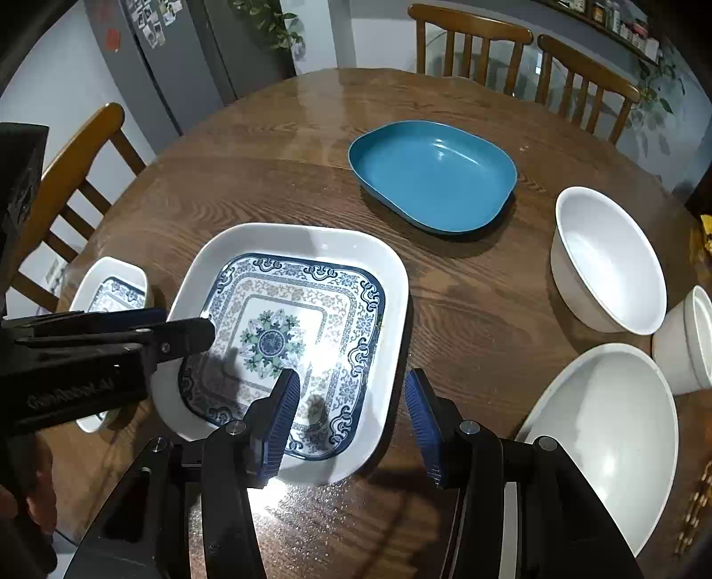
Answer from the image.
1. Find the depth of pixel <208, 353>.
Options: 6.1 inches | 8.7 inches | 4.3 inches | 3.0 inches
6.1 inches
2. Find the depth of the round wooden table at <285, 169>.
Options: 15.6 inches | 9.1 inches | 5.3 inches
9.1 inches
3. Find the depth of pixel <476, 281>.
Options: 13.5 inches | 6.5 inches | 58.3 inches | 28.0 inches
6.5 inches
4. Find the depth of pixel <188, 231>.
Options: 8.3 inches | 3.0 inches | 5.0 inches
8.3 inches
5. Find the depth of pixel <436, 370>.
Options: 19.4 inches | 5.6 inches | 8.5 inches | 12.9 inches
5.6 inches
